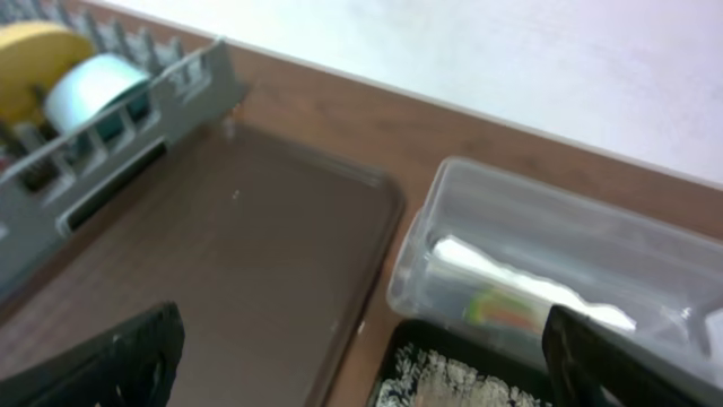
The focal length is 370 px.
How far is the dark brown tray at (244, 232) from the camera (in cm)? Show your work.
Actual size ≈ 31.1 cm
Edge pixels: (68, 242), (367, 292)
Size in the image = √((367 - 68)² + (292 - 242)²) = 303 px
Distance from the camera = focal length · actual size / size in the image = 370 · 31.1 / 303 = 38.0 cm
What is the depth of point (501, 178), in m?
0.363
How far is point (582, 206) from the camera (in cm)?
35.2
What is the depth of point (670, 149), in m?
0.539
